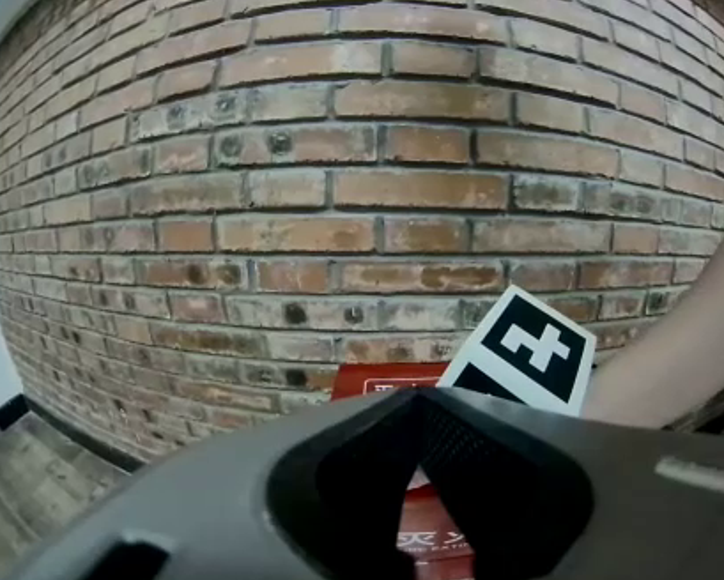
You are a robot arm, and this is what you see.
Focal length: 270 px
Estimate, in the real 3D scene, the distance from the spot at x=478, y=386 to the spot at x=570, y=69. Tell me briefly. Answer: roughly 0.446 m
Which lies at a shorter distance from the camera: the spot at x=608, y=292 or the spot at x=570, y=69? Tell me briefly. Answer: The spot at x=570, y=69 sits closer.
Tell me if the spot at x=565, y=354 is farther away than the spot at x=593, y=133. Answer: no
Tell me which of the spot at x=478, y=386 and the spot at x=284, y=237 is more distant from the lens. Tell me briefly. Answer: The spot at x=284, y=237 is deeper.
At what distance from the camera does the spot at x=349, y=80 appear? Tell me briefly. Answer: 0.288 m.
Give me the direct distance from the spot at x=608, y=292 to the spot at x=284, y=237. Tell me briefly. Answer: 0.519 m
